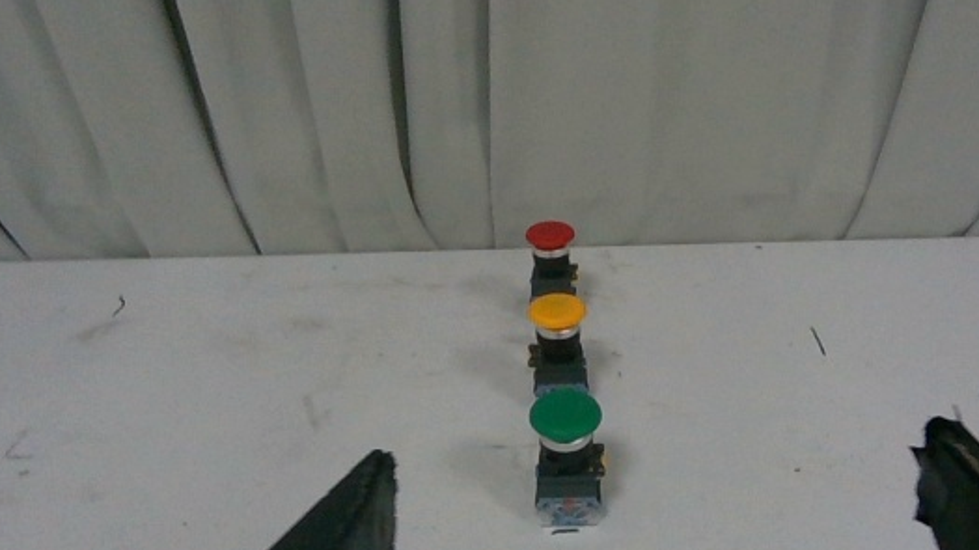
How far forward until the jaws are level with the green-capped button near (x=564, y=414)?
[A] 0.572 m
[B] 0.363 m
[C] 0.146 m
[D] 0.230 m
D
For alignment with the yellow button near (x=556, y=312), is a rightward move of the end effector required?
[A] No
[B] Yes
A
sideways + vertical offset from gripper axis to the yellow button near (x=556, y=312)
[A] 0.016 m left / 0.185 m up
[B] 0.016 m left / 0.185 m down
B
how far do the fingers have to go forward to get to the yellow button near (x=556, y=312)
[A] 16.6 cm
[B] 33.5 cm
B
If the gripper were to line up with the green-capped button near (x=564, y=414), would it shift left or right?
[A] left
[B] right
A
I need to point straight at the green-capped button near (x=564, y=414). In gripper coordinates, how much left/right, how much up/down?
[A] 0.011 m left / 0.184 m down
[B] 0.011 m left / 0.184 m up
A
